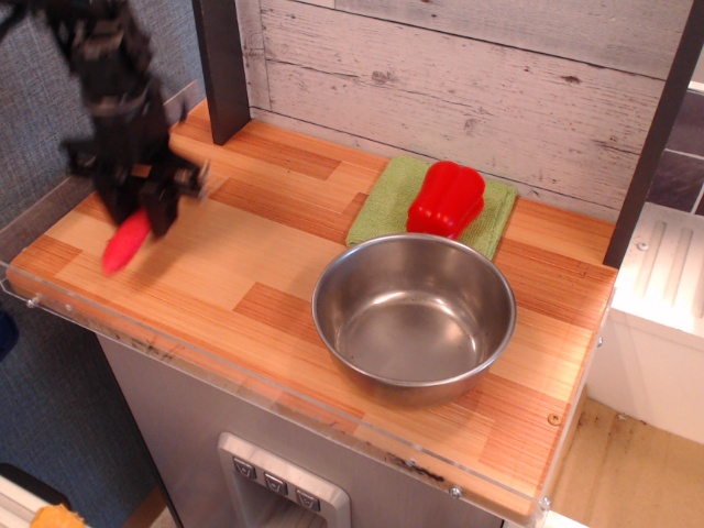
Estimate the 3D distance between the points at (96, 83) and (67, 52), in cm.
2.3
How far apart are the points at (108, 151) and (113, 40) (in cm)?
7.7
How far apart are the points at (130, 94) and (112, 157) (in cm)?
5.5
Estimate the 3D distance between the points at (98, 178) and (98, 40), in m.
0.10
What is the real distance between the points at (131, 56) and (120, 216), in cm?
12.9
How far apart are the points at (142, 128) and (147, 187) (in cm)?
4.1
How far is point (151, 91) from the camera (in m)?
0.44
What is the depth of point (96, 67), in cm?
39.8
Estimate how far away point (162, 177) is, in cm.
45.7
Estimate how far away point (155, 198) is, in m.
0.46
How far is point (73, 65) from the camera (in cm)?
40.6
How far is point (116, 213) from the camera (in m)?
0.49
